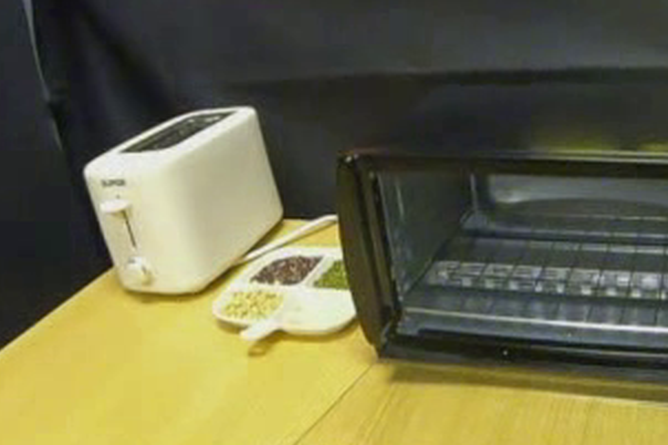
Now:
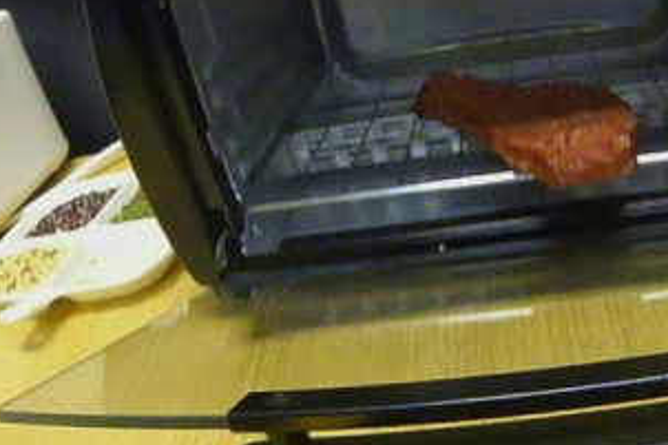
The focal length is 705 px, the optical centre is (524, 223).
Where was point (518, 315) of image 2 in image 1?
[542, 398]
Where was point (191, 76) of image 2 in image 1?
[387, 239]
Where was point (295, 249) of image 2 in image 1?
[428, 335]
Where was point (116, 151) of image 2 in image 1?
[322, 228]
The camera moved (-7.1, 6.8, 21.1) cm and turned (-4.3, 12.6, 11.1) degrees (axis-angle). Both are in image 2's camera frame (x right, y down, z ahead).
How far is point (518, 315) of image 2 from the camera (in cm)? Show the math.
Match in image 1: (542, 398)
Lens distortion: too large to triangulate
Depth by eye ~ 26.9 cm
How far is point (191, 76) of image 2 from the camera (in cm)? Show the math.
Match in image 1: (387, 239)
Lens distortion: too large to triangulate
Depth by eye ~ 24.7 cm
